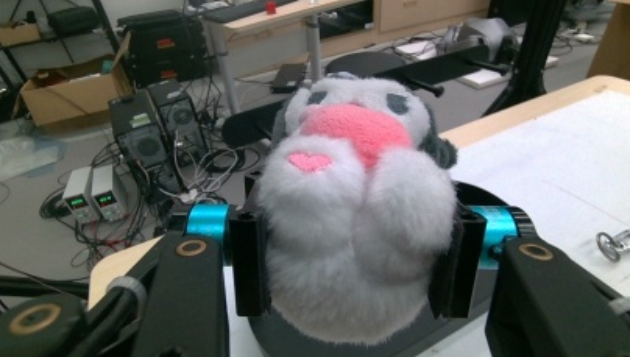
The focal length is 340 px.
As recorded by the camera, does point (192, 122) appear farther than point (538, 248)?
Yes

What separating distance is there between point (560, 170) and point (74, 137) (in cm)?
243.0

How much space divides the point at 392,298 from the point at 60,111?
2.493m

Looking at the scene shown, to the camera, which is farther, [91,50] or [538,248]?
[91,50]

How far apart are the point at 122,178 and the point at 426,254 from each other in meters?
1.827

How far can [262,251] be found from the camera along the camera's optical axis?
3.01 inches

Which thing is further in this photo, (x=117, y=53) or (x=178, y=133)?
(x=117, y=53)

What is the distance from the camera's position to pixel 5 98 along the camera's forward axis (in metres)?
2.215

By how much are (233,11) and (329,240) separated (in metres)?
1.501

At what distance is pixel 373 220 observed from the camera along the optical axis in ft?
0.223

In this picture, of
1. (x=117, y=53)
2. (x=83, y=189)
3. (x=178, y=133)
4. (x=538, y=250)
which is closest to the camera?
(x=538, y=250)

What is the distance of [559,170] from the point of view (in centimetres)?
45.6

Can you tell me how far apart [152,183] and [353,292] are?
1495mm

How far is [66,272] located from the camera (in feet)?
4.114

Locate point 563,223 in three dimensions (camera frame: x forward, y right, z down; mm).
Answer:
(383, 280, 51)

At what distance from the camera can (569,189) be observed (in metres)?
0.427

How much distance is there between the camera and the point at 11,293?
3.031 feet

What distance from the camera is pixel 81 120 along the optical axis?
2.087 metres

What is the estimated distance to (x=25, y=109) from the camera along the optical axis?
2.271m

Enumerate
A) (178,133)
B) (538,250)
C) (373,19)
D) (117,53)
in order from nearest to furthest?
(538,250) → (178,133) → (117,53) → (373,19)

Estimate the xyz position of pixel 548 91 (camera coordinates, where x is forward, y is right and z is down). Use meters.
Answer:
(2.030, 1.396, -0.524)

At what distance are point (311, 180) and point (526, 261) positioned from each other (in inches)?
1.72

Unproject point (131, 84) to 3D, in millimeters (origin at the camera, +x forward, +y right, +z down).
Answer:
(2370, -1308, -668)
